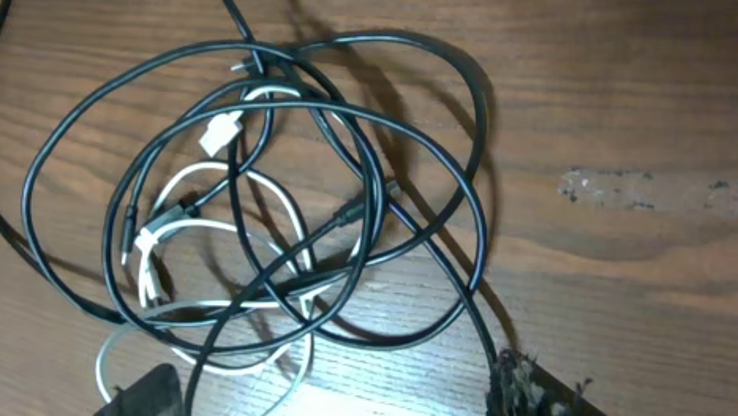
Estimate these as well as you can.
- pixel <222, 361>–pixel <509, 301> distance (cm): 15.9
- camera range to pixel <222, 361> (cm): 28.2
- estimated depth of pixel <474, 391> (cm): 24.8
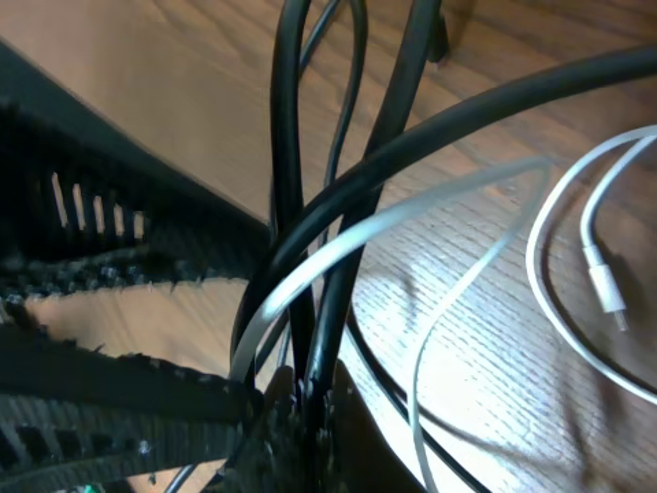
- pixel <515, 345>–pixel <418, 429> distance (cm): 6.6
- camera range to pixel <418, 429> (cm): 22.1
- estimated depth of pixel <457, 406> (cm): 20.9
